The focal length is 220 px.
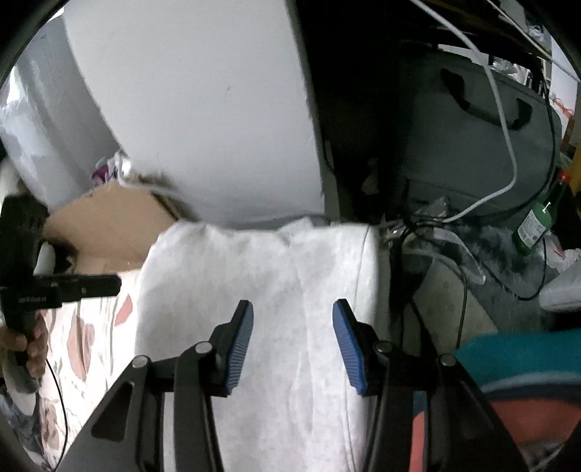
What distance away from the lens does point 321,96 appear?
0.368 metres

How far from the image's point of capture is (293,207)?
10.80 inches

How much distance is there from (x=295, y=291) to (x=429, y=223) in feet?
0.952

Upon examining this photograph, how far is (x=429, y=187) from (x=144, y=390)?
0.448m

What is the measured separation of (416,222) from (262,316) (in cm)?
30.7

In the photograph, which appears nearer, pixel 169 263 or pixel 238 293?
pixel 238 293

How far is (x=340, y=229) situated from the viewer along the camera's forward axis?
210mm

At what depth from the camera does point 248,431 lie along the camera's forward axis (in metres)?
0.144

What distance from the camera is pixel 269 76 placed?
5.85 inches

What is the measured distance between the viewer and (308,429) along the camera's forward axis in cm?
14.0

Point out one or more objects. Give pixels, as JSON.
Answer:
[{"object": "white cable", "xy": [508, 145]}, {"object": "green glass bottle", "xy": [534, 225]}]

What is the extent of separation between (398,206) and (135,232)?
19.39 inches

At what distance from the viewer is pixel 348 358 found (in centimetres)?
8.5

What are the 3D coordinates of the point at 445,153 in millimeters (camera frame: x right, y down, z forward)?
(254, -153, 286)

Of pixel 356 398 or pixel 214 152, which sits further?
pixel 214 152

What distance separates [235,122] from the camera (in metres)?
0.186

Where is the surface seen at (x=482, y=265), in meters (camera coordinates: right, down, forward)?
(0.325, 0.036, 0.281)

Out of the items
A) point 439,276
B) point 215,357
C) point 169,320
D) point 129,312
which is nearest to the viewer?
point 215,357
